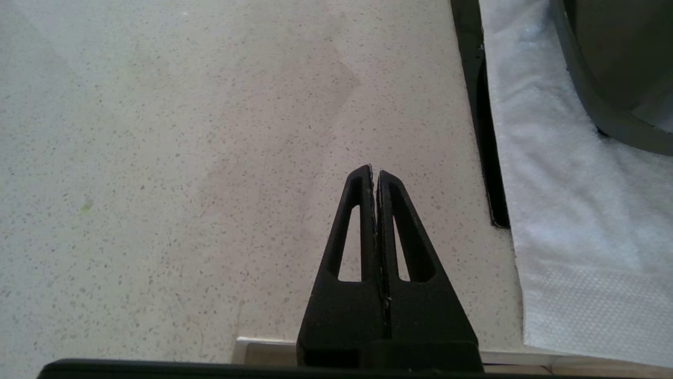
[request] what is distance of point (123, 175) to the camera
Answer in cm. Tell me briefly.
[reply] Around 33.2 cm.
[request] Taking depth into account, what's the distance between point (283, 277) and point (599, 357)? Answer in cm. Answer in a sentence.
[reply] It's about 25.0 cm.
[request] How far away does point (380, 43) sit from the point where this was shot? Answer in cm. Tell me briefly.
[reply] 42.2 cm.
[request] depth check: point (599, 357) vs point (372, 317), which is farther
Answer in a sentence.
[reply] Point (599, 357) lies farther out.
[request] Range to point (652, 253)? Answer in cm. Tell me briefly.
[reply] Roughly 28.4 cm.
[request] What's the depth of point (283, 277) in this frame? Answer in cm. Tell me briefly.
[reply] Around 28.6 cm.
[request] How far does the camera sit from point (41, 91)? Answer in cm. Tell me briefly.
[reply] Estimated at 38.4 cm.
